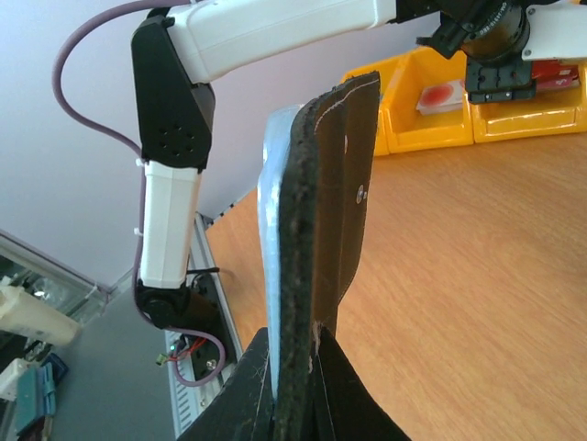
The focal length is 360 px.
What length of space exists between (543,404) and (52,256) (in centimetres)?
85.3

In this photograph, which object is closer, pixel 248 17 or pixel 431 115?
pixel 248 17

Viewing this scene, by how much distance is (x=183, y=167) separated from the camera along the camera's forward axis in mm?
375

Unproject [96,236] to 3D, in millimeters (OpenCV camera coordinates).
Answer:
(-417, 40, 770)

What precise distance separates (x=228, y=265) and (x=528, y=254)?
45.8cm

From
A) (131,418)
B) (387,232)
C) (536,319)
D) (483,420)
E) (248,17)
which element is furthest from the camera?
(131,418)

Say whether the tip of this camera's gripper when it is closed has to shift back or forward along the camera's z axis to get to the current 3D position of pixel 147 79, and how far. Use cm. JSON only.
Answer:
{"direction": "forward", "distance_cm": 20.9}

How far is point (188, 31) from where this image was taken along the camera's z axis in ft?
0.952

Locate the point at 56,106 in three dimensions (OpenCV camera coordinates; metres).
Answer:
(-0.408, -0.194, 0.621)

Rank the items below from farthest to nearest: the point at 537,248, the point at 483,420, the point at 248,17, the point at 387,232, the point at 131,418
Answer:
the point at 131,418 > the point at 387,232 > the point at 537,248 > the point at 483,420 > the point at 248,17

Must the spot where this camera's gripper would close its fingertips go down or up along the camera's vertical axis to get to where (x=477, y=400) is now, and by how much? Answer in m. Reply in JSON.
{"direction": "down", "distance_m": 0.130}

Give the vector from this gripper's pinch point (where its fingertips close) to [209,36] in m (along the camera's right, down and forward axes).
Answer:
(-0.067, -0.183, 0.199)

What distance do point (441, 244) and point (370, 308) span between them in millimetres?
115

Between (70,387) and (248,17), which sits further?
(70,387)

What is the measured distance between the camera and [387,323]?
0.413 metres

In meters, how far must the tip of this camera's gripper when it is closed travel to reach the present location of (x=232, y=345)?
0.462

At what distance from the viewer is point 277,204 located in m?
0.060

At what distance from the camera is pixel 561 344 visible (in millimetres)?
310

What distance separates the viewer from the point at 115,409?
1.918ft

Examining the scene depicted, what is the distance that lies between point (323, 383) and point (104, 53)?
0.703 metres

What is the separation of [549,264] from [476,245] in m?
0.072

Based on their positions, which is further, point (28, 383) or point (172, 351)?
point (28, 383)

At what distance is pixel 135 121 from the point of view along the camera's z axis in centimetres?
67.9

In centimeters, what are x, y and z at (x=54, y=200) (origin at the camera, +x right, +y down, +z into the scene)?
(-46.3, -3.4, 70.0)

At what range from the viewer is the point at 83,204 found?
725mm

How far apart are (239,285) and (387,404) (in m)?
0.311

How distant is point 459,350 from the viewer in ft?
1.160
